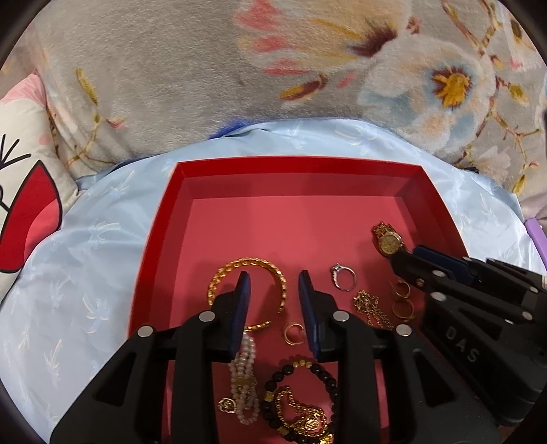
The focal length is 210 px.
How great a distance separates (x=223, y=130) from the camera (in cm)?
25.6

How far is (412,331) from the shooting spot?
61 millimetres

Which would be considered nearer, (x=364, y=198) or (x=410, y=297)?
(x=410, y=297)

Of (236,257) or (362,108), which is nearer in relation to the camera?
(236,257)

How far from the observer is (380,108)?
210 mm

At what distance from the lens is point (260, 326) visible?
0.133 metres

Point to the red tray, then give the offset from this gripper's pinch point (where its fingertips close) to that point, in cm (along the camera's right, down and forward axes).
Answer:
(424,191), offset (15.2, -6.5, 4.1)

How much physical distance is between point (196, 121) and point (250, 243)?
0.596 ft

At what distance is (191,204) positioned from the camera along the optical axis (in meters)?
0.200

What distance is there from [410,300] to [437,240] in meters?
0.062

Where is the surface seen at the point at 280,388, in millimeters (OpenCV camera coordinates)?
(5, 113, 109)

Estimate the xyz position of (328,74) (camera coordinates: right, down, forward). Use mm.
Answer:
(59, -159, 182)

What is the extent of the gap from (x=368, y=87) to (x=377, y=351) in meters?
0.250

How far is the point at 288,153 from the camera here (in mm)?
219

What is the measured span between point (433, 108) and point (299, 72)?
179 millimetres

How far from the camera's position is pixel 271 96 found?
0.697 ft

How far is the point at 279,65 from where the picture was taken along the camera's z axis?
0.581 ft

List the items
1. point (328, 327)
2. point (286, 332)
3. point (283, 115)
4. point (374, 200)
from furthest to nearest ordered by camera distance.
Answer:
point (283, 115), point (374, 200), point (286, 332), point (328, 327)
